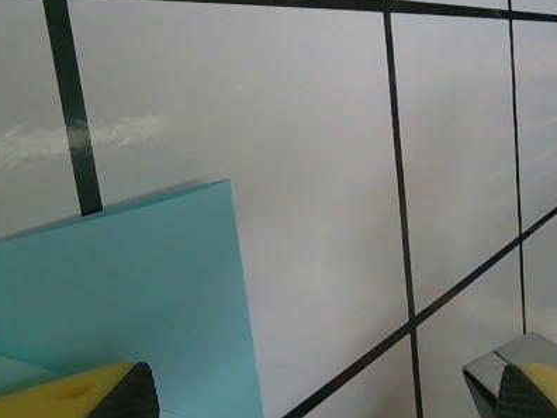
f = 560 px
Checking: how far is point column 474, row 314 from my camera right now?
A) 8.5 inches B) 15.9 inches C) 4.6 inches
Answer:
A
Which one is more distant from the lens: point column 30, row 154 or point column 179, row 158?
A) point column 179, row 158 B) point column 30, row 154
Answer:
A
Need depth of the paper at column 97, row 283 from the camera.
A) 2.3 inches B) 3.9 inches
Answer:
B
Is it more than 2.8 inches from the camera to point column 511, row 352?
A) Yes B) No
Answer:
A
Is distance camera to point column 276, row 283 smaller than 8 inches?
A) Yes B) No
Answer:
A
